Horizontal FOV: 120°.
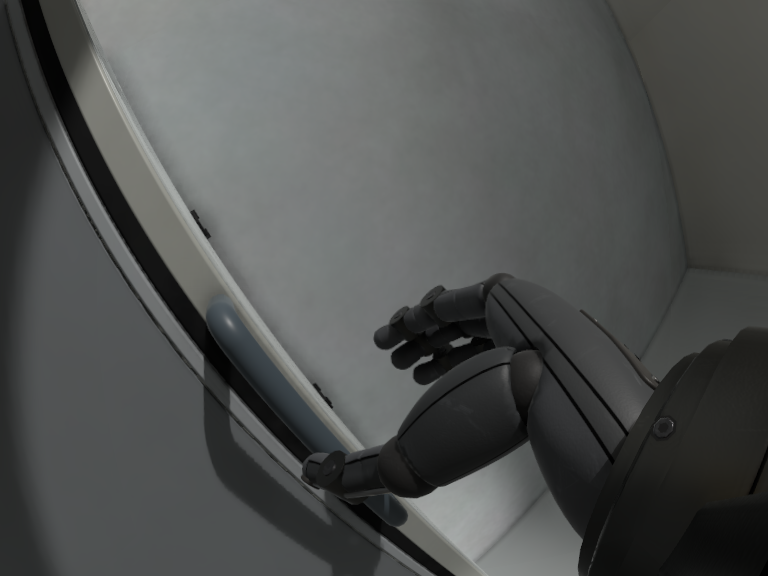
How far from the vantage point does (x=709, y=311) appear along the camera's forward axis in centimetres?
124.6

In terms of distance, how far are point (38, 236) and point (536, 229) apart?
98.2cm

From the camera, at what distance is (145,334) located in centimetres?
17.5

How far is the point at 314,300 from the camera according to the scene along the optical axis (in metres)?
0.664

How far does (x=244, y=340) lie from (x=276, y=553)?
0.193m

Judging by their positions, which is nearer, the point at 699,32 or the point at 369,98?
the point at 369,98

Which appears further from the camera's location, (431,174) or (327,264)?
(431,174)

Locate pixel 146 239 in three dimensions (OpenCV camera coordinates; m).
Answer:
(-0.130, -0.027, 0.170)

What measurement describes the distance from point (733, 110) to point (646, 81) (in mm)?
440

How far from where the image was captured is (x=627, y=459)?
4.2 centimetres

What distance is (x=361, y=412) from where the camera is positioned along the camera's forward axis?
0.732m

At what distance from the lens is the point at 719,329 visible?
1137mm

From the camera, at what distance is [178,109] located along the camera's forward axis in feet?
1.679

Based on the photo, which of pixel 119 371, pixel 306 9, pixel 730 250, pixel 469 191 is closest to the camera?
pixel 119 371

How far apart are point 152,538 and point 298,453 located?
0.436 ft

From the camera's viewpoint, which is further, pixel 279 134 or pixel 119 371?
pixel 279 134

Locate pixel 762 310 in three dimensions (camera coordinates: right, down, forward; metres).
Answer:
(1.718, 0.102, 1.016)

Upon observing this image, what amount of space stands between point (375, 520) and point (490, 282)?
0.783 ft

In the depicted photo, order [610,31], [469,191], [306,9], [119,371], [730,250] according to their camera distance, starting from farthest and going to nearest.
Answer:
1. [730,250]
2. [610,31]
3. [469,191]
4. [306,9]
5. [119,371]

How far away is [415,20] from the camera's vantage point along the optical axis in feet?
2.255

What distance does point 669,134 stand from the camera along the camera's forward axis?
1254 millimetres

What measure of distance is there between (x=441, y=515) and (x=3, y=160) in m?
1.108

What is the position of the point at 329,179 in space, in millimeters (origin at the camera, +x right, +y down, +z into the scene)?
(-101, -201, 651)
